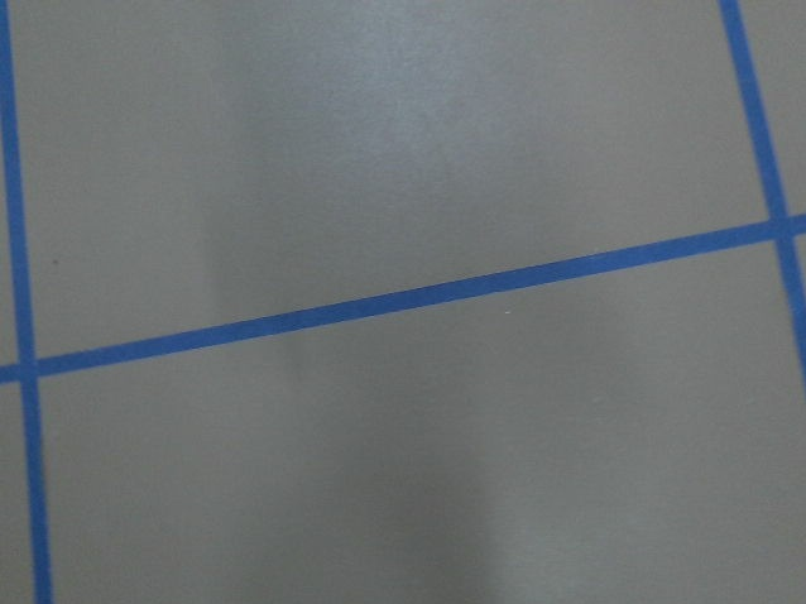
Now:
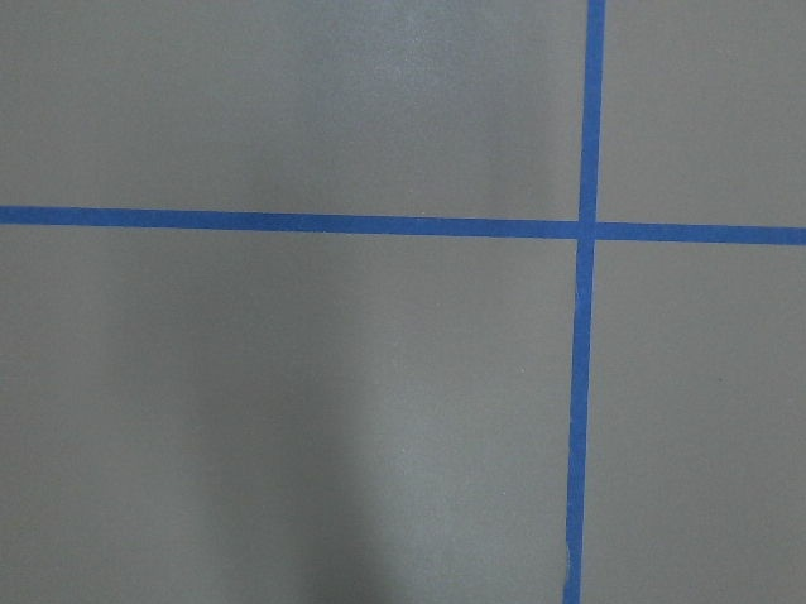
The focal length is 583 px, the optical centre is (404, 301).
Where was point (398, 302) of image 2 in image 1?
[489, 359]
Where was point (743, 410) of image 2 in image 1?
out of view
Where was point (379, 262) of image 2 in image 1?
[466, 318]
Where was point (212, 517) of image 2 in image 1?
out of view
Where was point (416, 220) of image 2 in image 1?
[502, 272]
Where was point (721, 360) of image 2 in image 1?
out of view
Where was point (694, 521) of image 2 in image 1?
out of view
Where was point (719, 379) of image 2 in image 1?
out of view
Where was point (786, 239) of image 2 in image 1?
out of view
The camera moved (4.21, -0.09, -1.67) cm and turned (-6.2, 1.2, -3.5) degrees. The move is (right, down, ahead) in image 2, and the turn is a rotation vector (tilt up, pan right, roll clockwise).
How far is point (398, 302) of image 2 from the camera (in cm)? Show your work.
In image 1: (489, 359)
Lens distortion: small
With the camera's turn undone = (489, 359) rotated by (6.2, -1.2, 3.5) degrees = (474, 300)
Parallax in x = 474 - 398 = 76 px
Pixels from centre = 474 - 404 = 70 px
Depth = (focal length * move right - pixels from centre * move ahead) / parallax = (583 * 4.21 - 70 * (-1.67)) / 76 = (2454.43 - (-116.9)) / 76 = 2571.33 / 76 = 33.8 cm
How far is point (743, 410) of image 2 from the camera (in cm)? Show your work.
In image 1: out of view, so can't triangulate
Depth: about 34.5 cm
